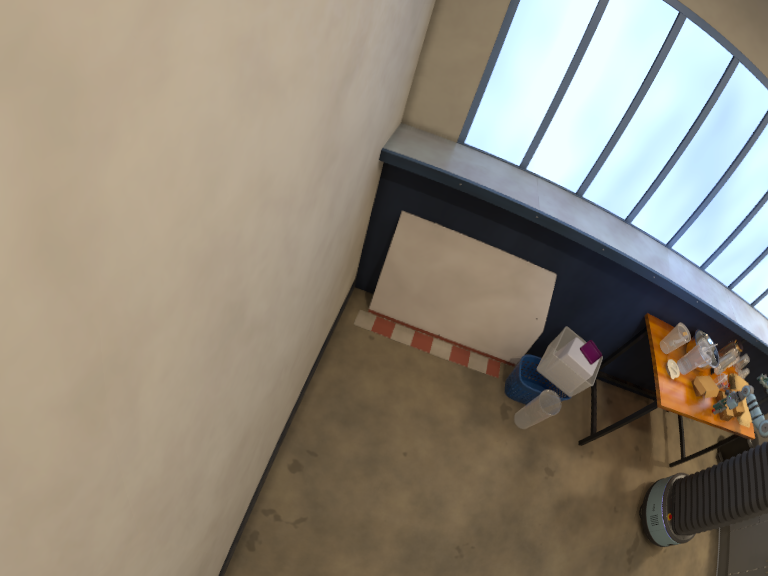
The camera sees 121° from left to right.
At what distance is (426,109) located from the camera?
150.8 centimetres

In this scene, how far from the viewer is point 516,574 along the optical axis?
4.568 ft

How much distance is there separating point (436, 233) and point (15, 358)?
1727 millimetres

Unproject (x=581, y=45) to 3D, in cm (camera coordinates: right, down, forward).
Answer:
(78.4, -96.2, 106.5)

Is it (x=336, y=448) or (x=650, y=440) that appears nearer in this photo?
(x=336, y=448)

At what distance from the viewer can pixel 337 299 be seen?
1839 mm

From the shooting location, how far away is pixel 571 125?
1348mm

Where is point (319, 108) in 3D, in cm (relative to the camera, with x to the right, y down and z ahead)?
(-12.1, -33.8, 61.9)

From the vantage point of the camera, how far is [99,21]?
14.5cm

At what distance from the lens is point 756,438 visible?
1.716 metres

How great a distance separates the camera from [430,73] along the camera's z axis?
1373 millimetres

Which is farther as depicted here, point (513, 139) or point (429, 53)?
point (513, 139)

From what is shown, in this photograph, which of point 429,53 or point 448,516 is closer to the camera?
point 429,53

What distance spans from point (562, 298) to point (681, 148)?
3.371 feet

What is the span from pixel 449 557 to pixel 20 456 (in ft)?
6.008

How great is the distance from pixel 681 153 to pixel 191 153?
1.848 meters

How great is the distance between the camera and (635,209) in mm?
1488

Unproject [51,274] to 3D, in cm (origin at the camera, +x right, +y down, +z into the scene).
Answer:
(-26.0, -1.1, 20.0)

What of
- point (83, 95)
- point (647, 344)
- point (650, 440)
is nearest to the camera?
point (83, 95)

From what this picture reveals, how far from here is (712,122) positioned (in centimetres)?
102.5

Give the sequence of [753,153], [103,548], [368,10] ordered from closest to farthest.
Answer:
1. [103,548]
2. [368,10]
3. [753,153]

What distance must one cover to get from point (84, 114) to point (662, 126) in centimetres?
184.9

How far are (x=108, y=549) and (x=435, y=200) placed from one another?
168.0cm
